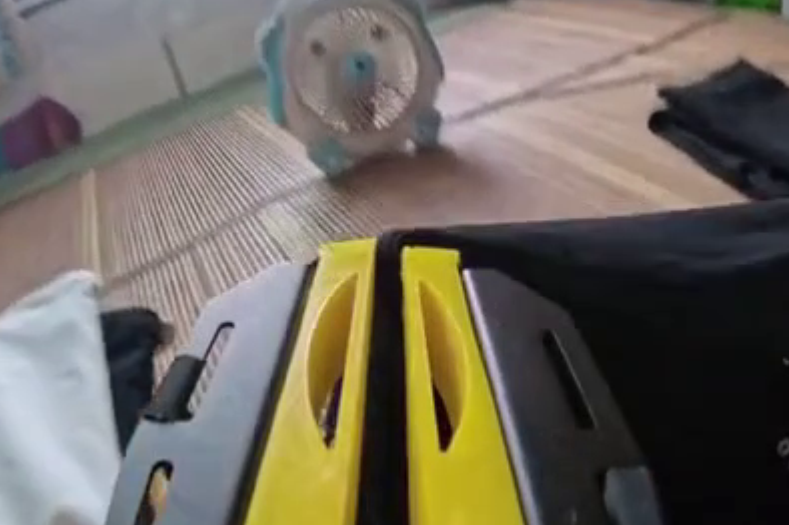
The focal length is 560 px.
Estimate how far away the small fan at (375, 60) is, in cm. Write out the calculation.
Physical size ≈ 33.2 cm
Endpoints: (268, 93), (435, 42)
Apparent size = √((435 − 268)² + (93 − 42)²) = 175 px
Depth = focal length × physical size / apparent size = 560 × 33.2 / 175 = 106.2 cm
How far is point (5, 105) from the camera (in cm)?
166.0
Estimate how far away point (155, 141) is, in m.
1.61
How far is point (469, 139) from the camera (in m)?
1.09
